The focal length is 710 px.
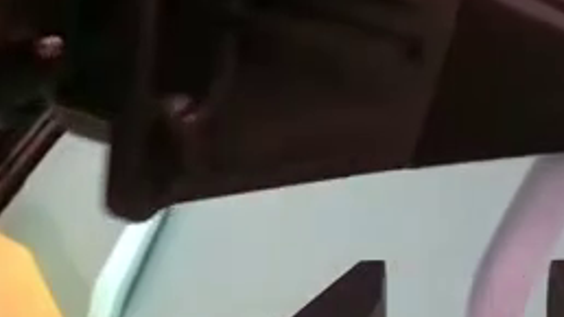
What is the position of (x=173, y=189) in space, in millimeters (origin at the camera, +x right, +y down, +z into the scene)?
(-15, 4, 107)

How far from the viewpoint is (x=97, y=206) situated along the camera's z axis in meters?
0.476

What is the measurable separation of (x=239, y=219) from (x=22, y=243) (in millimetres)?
182

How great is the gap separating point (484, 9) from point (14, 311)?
0.358 metres

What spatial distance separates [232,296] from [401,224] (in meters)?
0.099

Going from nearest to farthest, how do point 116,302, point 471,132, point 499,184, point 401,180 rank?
point 471,132 < point 499,184 < point 401,180 < point 116,302

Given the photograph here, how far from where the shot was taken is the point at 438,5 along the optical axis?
10.1 cm

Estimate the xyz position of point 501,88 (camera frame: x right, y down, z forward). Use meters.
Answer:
(0.034, -0.011, 0.105)

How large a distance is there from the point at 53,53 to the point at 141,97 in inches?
0.48

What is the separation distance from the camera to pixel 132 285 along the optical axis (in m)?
0.426

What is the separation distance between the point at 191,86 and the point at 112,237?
0.366m

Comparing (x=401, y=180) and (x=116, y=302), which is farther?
(x=116, y=302)

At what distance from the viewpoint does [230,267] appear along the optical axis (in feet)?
1.265

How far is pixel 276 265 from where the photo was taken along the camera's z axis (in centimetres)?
36.8

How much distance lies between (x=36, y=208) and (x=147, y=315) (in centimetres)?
14.9

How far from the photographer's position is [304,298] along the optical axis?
0.348 meters

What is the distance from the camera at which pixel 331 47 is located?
0.106 metres

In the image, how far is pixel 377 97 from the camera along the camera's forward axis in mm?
108

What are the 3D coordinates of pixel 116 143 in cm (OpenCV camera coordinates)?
(-2.2, -0.2, 10.3)

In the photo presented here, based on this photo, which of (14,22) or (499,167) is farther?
(499,167)

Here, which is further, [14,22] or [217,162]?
[217,162]

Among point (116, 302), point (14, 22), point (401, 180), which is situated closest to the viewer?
point (14, 22)

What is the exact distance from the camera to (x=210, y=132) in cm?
10.8
